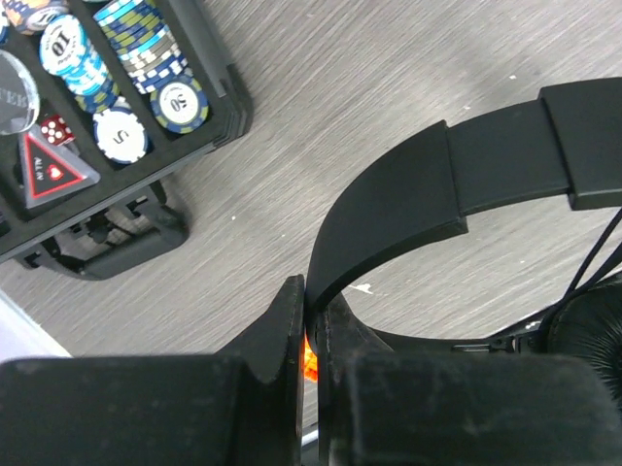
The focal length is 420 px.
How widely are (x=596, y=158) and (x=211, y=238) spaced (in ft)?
1.103

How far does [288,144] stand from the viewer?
331 millimetres

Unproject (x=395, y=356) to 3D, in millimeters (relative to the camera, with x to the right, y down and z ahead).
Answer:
(7, 10, 34)

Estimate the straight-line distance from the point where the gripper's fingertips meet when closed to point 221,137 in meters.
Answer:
0.169

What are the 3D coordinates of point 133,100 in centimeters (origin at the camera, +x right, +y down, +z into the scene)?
(-12.0, -9.0, 28.5)

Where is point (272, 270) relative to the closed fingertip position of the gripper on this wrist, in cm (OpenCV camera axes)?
(-3.4, 1.5, 22.7)

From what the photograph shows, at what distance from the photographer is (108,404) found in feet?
0.103

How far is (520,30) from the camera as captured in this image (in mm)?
273

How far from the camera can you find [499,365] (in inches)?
1.31

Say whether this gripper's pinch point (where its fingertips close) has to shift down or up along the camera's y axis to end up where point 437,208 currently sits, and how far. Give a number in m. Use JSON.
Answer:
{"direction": "up", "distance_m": 0.023}

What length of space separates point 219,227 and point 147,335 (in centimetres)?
15.5

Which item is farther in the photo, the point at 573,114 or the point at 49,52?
the point at 49,52

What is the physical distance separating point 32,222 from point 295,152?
0.221 m

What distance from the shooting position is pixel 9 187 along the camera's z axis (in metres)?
0.343

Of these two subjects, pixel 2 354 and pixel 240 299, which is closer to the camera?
pixel 240 299

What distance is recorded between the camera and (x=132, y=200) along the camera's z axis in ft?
1.043

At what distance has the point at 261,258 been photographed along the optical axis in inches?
14.73

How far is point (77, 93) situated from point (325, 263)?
10.84 inches

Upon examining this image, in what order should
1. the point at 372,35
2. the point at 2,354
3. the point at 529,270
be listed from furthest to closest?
the point at 2,354, the point at 529,270, the point at 372,35

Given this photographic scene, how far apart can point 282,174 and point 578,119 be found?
27.8 centimetres

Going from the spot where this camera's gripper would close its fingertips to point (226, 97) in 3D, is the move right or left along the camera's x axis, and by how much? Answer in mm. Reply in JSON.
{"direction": "left", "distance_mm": 54}

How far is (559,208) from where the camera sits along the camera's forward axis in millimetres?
311

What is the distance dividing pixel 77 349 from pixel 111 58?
0.328 metres

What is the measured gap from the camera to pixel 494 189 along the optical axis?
0.073m

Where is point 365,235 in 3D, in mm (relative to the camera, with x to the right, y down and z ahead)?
(12, 1, 88)

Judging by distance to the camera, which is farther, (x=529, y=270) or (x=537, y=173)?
(x=529, y=270)

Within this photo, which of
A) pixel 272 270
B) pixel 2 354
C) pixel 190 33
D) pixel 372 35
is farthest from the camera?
pixel 2 354
